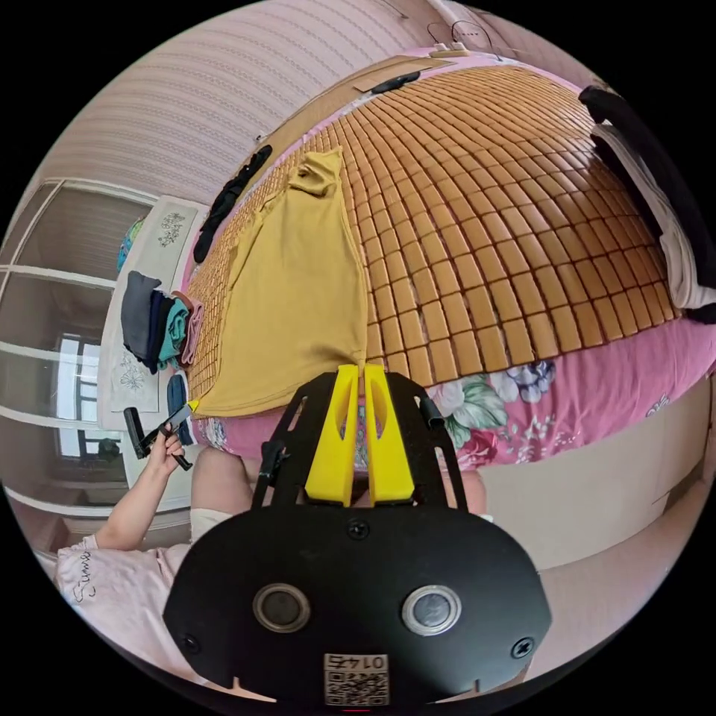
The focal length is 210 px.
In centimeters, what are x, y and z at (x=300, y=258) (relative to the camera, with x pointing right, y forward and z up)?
(-8.6, 27.2, 15.3)

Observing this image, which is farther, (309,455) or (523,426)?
(523,426)

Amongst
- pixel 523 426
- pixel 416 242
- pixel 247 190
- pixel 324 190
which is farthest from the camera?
pixel 247 190

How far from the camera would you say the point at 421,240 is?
182 millimetres

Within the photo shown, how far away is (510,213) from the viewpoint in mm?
131

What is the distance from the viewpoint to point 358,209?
0.231 metres

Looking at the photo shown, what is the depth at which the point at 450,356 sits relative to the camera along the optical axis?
161 millimetres

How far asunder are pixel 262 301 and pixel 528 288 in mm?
351

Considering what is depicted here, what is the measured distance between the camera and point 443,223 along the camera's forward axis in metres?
0.167

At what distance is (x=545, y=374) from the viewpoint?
121 millimetres

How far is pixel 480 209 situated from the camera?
14.7cm

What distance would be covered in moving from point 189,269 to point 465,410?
4.955 feet

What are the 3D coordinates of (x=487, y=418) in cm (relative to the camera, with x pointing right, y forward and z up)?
(10.0, 14.4, -4.2)

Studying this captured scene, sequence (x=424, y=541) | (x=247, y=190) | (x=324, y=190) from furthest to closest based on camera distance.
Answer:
(x=247, y=190), (x=324, y=190), (x=424, y=541)

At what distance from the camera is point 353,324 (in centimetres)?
21.2

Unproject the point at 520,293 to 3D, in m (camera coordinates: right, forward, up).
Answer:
(0.125, 0.131, 0.056)

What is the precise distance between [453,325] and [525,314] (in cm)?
6.0

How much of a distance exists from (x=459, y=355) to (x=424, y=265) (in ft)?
0.295

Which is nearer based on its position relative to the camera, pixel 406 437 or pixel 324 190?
pixel 406 437

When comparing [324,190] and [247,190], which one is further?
[247,190]

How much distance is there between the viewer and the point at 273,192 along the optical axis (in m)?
0.403

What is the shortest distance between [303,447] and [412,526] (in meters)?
0.046

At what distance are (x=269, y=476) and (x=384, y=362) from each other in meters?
0.149
